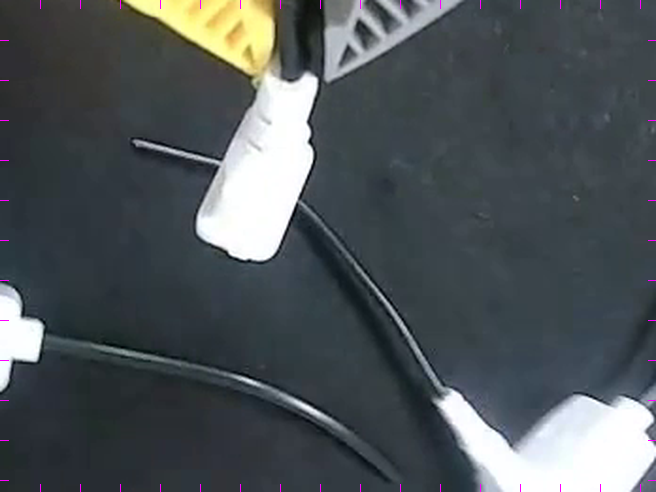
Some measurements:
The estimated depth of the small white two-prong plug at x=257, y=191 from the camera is 14.3cm.
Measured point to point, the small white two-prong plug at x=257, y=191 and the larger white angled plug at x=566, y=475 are 17.4cm apart.
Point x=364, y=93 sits 26.8cm from the camera.
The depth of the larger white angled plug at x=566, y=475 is 27.3cm.
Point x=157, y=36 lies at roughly 25.2cm from the camera.
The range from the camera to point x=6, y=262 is 24.8cm.
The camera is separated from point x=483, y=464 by 27.8cm.
